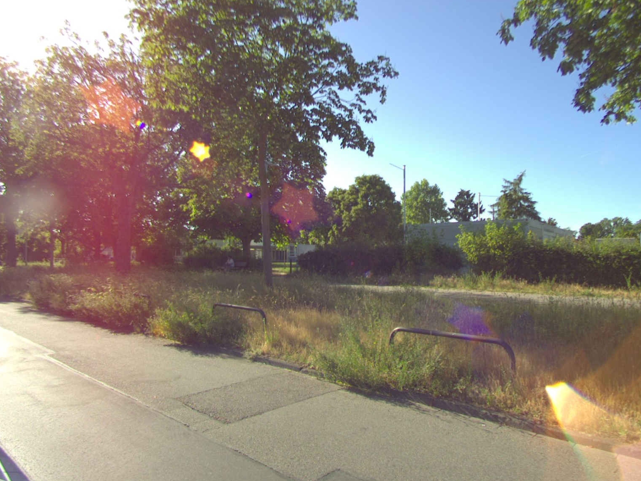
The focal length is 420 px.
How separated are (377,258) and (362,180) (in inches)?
879

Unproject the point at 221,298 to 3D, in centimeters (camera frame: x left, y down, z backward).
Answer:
(209, 118, -890)

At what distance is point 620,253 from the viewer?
13.1 meters

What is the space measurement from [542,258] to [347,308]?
29.7 feet

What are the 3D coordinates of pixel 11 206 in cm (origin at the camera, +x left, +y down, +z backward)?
(1476, -157, -2044)

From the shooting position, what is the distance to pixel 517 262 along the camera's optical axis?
588 inches

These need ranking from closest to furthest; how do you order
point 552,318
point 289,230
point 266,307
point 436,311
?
point 552,318
point 436,311
point 266,307
point 289,230

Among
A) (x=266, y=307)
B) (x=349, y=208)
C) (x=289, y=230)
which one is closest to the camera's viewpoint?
(x=266, y=307)

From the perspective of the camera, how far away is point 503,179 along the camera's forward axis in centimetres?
6888

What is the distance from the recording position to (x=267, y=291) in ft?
32.5

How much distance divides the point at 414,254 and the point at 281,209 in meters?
10.9

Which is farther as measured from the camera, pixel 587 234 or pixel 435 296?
pixel 587 234

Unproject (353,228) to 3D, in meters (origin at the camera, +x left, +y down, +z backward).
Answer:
(-2.93, -1.01, -36.93)

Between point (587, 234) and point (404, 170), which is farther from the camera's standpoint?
point (404, 170)

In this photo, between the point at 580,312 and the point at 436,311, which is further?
the point at 436,311

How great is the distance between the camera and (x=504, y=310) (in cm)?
863

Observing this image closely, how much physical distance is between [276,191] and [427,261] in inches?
496

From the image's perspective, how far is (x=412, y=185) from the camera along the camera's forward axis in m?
68.5

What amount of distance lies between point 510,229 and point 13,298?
721 inches

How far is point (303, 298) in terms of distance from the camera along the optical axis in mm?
9695

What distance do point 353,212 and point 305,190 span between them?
907 centimetres

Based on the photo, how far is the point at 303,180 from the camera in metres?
28.3

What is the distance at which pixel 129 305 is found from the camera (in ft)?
30.6
